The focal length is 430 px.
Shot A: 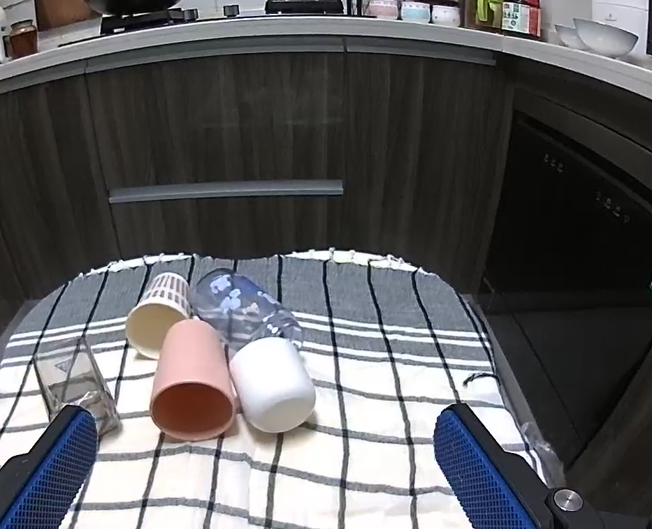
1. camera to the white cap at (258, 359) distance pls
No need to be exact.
362 mm
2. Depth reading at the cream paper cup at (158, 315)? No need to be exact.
417 mm
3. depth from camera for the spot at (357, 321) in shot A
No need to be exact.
507 mm
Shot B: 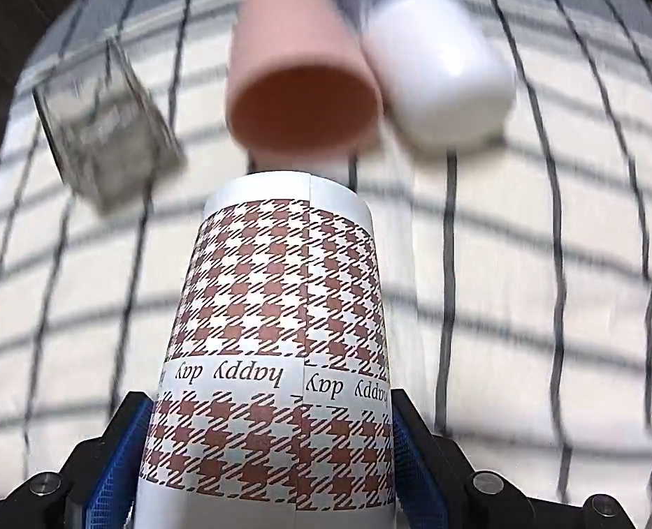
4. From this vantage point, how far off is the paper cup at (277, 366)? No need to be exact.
84 mm
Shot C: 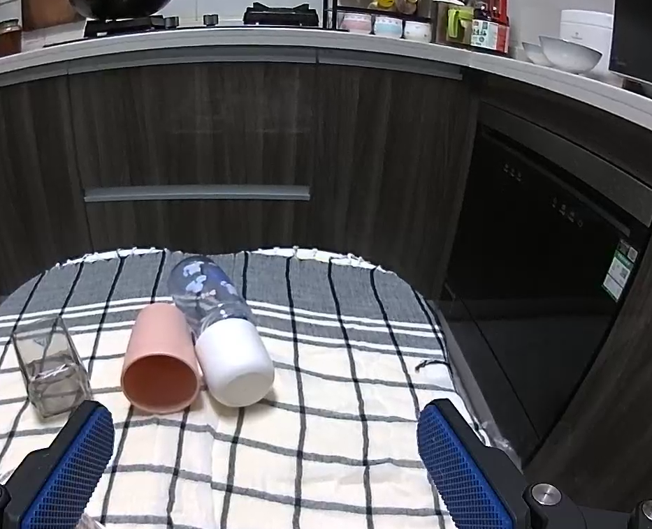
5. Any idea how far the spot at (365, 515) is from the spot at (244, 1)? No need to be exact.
1510 mm
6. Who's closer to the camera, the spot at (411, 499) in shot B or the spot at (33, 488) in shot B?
the spot at (33, 488) in shot B
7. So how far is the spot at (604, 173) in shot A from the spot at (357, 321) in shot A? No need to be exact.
502 mm
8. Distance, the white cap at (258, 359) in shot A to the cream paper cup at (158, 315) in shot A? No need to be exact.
130 mm
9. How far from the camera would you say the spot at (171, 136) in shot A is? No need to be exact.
926 mm
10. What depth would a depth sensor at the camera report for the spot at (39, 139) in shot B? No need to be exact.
266 mm
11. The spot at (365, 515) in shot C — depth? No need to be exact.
305 mm
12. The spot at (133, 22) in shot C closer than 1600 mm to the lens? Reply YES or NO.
YES
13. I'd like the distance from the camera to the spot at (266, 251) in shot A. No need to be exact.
1106 mm
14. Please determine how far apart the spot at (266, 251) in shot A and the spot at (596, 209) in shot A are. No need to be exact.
784 mm
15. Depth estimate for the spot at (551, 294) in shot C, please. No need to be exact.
719 mm
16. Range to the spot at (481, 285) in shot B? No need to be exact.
197 mm
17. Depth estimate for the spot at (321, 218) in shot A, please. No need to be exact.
1072 mm
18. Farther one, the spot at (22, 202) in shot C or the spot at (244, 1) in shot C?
the spot at (244, 1) in shot C
